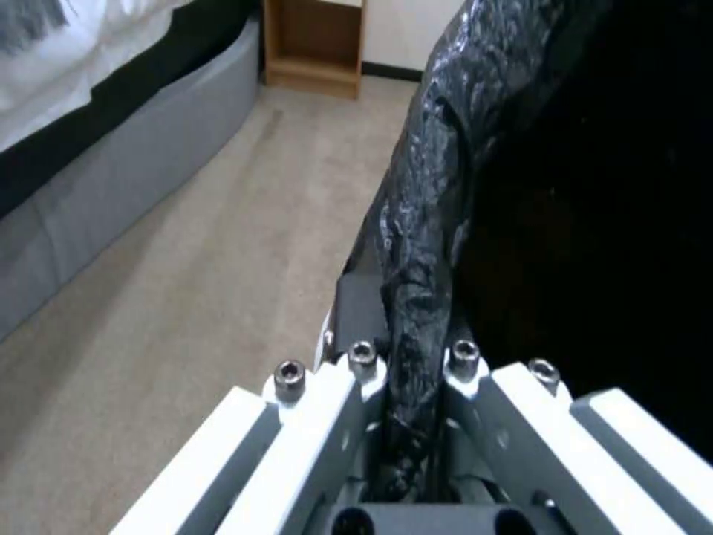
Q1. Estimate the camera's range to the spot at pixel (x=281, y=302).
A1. 737 mm or so.

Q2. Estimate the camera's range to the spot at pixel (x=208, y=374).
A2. 610 mm or so.

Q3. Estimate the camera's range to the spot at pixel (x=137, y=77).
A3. 771 mm or so.

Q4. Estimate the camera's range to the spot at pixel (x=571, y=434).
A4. 69 mm or so.

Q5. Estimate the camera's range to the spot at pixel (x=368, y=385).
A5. 92 mm or so.

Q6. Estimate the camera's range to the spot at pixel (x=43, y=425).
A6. 518 mm or so.

